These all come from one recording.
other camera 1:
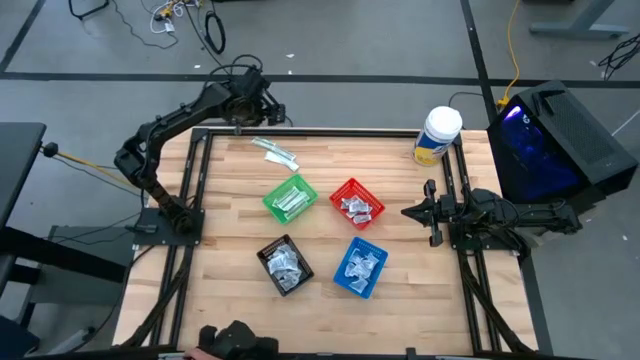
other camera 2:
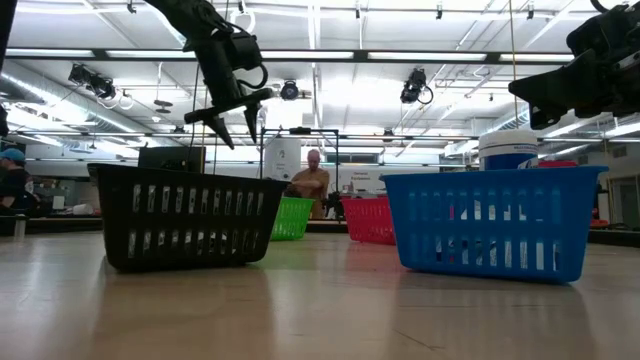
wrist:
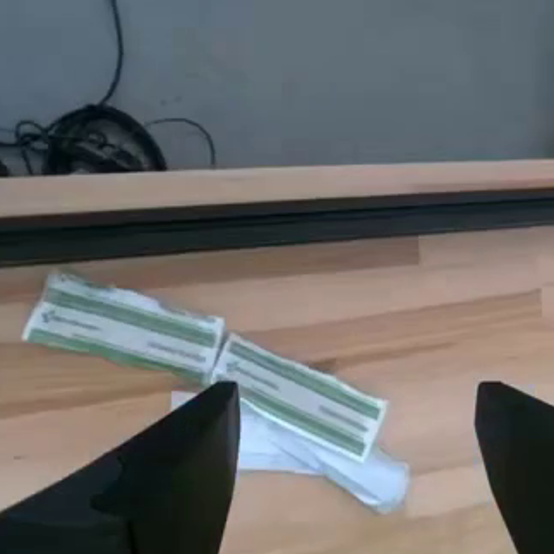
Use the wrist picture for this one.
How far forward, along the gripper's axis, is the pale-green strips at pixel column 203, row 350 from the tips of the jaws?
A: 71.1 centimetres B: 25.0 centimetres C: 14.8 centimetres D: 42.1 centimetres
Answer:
C
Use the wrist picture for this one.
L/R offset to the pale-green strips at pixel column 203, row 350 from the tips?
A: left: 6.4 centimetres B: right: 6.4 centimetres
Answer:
A
